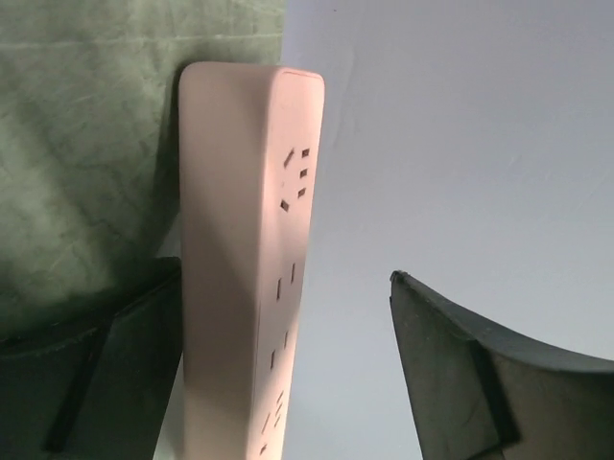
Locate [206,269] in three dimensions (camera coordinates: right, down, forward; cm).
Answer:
(-2.7, 1.0, 10.4)

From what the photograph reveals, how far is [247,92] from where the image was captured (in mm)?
86

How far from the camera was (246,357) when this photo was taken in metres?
0.110

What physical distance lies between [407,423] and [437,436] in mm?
304

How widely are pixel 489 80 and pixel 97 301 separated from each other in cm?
23.1

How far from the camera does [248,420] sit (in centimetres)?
11.8

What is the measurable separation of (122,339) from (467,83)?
0.742ft

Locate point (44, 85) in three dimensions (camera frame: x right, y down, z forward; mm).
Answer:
(-47, -26, 67)

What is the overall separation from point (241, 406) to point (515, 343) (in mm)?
81

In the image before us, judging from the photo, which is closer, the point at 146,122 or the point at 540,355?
the point at 540,355

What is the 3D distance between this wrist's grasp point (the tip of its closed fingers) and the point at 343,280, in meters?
0.166

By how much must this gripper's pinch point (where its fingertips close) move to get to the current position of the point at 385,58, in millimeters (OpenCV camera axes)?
(55, -124, 79)

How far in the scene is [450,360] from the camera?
0.088 metres

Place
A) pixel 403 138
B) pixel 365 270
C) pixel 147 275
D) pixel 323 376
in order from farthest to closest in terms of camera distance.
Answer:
pixel 323 376 → pixel 365 270 → pixel 403 138 → pixel 147 275

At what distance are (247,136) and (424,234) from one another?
0.697ft

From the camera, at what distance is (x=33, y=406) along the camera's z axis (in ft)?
0.210

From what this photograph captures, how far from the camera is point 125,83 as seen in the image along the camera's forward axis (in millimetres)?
83

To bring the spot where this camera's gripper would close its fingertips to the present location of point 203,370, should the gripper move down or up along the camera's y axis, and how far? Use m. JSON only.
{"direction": "down", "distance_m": 0.025}

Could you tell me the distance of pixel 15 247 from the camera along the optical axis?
7.6 centimetres

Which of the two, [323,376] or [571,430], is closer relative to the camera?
[571,430]

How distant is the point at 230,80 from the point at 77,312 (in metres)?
0.070

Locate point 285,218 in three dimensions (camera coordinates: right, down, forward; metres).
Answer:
(-0.006, -0.004, 0.107)

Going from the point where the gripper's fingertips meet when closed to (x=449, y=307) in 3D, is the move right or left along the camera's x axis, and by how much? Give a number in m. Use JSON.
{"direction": "right", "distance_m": 0.045}

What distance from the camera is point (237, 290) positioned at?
0.338ft

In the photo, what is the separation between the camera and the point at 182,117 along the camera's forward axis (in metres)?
0.093

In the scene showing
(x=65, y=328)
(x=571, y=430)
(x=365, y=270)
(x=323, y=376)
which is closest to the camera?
(x=571, y=430)

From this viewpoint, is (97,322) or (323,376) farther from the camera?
(323,376)
